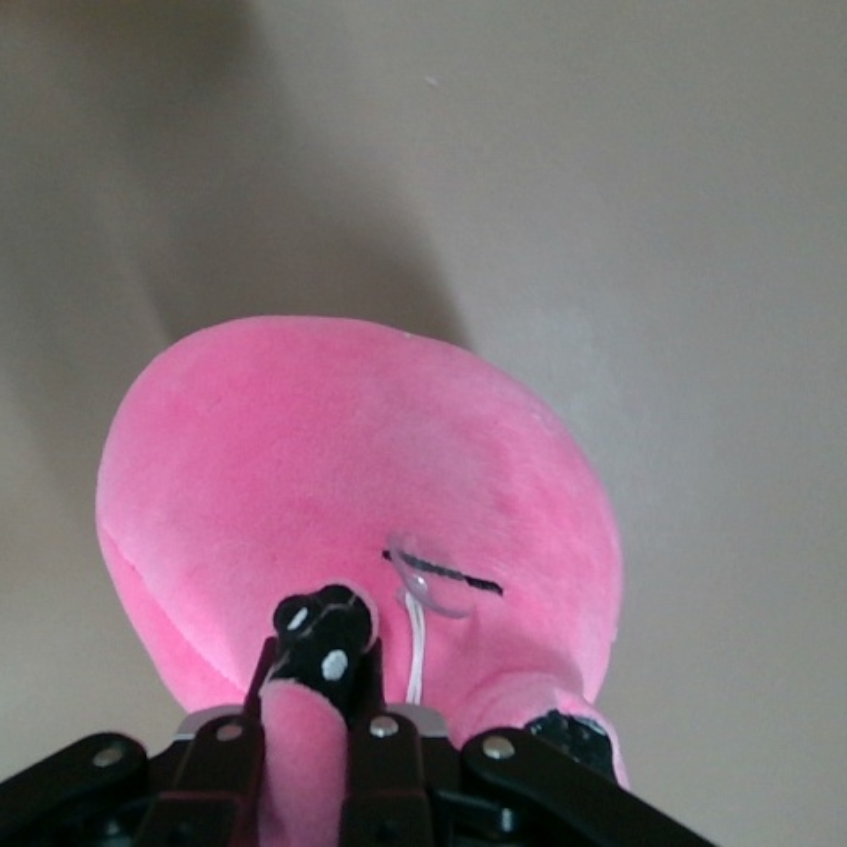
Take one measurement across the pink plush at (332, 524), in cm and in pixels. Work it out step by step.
Actual size ≈ 15.3 cm
Edge pixels: (97, 487), (620, 571)
Apparent size = √((620 - 97)² + (571 - 487)²) = 530 px
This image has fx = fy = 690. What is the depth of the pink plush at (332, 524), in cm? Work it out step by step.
Depth = focal length × actual size / apparent size = 690 × 15.3 / 530 = 19.9 cm
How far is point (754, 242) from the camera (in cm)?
41.1
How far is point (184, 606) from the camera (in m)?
0.18
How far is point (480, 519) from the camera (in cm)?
17.9
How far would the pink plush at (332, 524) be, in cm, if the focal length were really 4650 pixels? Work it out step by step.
Depth = focal length × actual size / apparent size = 4650 × 15.3 / 530 = 134.2 cm
